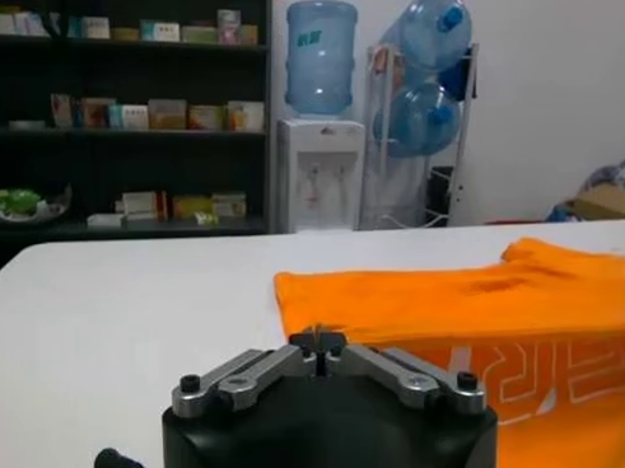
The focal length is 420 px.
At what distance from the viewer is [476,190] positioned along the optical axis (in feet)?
7.288

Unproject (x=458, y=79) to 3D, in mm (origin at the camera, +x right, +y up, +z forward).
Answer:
(581, 614, 1687)

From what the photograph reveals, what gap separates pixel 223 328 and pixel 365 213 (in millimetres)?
1775

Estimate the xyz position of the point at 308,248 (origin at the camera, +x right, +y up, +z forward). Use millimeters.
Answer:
(-6, -21, 590)

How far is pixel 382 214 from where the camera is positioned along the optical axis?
215.0 centimetres

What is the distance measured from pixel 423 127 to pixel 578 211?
3.748 ft

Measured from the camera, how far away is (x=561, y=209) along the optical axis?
218.7 cm

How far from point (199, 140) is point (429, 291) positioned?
155.5cm

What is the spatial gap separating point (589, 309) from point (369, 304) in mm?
234

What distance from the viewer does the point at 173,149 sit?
5.925 ft

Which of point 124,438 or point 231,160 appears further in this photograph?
point 231,160

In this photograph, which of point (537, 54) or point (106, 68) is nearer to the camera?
point (106, 68)

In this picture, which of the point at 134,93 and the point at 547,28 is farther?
the point at 547,28

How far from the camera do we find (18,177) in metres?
1.698

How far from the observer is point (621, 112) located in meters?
2.259

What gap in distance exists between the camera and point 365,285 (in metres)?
0.479

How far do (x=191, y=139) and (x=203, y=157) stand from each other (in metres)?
0.091

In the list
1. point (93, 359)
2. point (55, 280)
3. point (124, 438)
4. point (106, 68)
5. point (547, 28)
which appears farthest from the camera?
point (547, 28)

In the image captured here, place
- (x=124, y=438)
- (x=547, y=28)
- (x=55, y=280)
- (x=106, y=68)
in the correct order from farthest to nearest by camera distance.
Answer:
(x=547, y=28), (x=106, y=68), (x=55, y=280), (x=124, y=438)

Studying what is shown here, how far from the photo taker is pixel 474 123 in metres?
2.103

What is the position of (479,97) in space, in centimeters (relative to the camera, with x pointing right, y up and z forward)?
(80.8, 66.4, 206.3)

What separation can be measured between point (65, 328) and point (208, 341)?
0.449ft

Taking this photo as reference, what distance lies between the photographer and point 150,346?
35.8 centimetres
